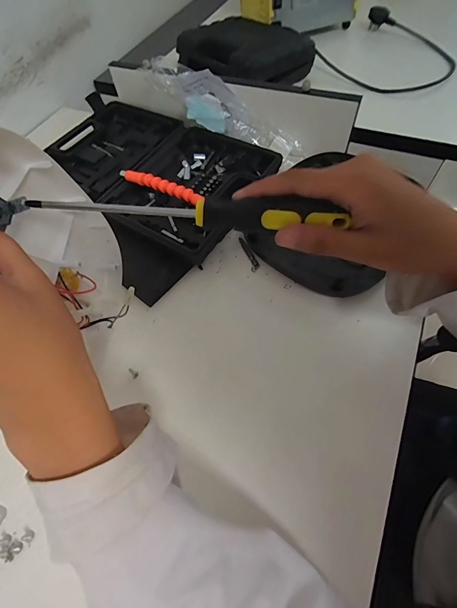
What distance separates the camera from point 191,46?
551 millimetres

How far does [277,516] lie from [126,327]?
0.228 metres

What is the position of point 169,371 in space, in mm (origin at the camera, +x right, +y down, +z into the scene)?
(-61, 69, 337)

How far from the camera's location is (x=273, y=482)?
0.291 metres

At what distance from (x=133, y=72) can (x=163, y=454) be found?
0.539 metres

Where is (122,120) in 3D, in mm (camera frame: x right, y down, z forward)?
(-183, -318, 533)

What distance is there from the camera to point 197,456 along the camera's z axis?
0.294 metres

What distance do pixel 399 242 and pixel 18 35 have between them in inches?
26.68

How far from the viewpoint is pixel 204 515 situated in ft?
0.652

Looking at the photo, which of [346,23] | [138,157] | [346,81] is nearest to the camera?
[138,157]

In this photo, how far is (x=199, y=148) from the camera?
0.483m

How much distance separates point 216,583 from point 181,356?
7.43 inches

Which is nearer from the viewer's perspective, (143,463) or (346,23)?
(143,463)

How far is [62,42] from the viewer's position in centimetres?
56.3

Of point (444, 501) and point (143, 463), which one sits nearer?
point (143, 463)

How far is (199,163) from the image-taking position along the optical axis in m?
0.463

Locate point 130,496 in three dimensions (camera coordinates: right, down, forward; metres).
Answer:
(-0.050, 0.097, 0.167)

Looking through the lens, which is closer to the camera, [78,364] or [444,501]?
[78,364]

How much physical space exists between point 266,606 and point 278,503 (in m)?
0.084

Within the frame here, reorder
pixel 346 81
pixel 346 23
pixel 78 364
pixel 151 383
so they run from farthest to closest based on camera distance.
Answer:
pixel 346 23 → pixel 346 81 → pixel 151 383 → pixel 78 364

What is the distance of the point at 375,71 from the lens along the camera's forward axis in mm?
732

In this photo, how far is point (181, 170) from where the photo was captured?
45.8 centimetres

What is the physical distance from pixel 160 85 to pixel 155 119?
0.070m
